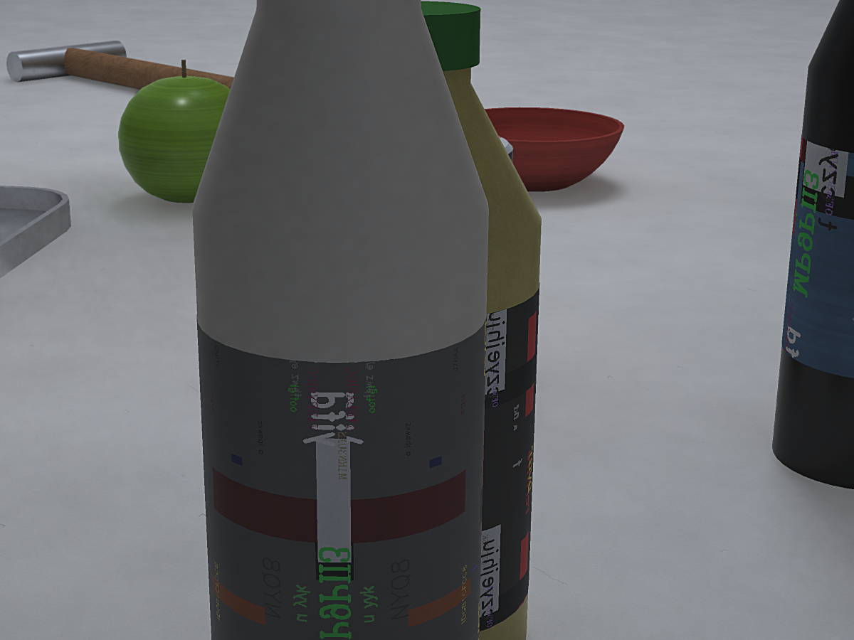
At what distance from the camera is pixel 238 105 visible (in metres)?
0.270

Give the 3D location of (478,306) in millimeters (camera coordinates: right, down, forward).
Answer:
(10, -3, 283)

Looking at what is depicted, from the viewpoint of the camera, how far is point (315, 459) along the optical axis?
0.897 ft

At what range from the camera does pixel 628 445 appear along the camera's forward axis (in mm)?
516

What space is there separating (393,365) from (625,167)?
70.9 centimetres

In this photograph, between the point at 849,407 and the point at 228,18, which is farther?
the point at 228,18

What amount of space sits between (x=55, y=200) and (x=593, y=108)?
50.9 centimetres

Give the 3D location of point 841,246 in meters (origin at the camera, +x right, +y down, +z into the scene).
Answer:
(0.135, -0.024, 0.461)

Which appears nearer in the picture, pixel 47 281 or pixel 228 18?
pixel 47 281

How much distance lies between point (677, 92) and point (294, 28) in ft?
3.346

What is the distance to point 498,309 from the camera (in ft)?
1.113

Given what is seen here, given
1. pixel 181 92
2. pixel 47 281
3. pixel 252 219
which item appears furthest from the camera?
pixel 181 92

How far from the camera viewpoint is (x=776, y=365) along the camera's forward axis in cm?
59.7

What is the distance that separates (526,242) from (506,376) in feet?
0.109

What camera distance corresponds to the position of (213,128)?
81.3 cm

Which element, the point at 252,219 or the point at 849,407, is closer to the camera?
the point at 252,219

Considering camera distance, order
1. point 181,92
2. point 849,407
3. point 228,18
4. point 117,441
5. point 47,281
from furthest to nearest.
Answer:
1. point 228,18
2. point 181,92
3. point 47,281
4. point 117,441
5. point 849,407

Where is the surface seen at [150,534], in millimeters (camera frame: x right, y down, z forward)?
(-87, 68, 447)

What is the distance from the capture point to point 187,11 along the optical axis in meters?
1.783

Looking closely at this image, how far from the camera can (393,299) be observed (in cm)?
26.5

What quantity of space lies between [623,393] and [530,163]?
0.317 metres

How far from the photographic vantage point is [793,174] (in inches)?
36.99

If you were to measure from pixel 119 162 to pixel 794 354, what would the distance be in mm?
587
